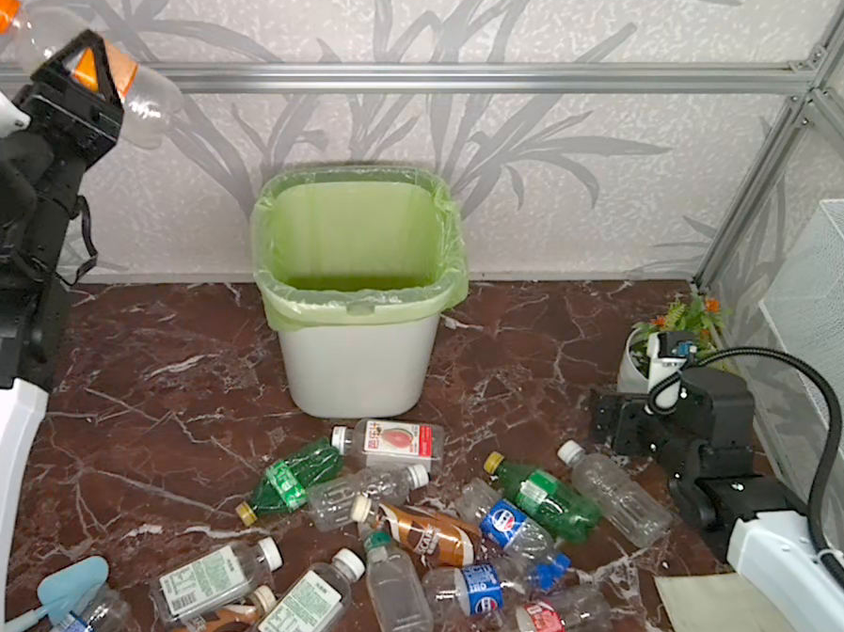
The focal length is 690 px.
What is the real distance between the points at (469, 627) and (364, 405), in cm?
33.6
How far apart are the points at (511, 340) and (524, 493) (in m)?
0.319
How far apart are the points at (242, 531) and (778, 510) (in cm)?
62.8
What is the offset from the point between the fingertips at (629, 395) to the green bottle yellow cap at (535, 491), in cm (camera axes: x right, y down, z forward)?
-10.4, 13.1, 5.1
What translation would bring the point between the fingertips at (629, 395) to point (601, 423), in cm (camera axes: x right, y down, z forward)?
-6.2, 2.6, -7.4
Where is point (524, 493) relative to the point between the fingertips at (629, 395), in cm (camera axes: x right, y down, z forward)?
-11.8, 13.4, 5.3
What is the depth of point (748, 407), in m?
0.629
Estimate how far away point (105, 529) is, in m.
0.941
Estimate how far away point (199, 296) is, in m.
1.228
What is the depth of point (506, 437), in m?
1.036
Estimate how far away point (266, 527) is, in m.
0.944
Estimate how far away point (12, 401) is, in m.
0.431
